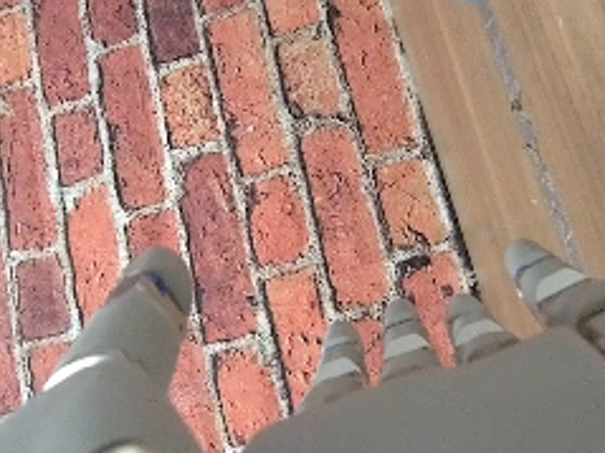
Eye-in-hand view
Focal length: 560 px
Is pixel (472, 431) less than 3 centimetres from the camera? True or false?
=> False
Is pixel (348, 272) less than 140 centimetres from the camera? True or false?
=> True
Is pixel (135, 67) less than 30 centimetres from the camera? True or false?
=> False
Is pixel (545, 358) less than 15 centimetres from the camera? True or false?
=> True
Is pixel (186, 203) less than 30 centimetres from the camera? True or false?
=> False
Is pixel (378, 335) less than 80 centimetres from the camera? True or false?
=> True
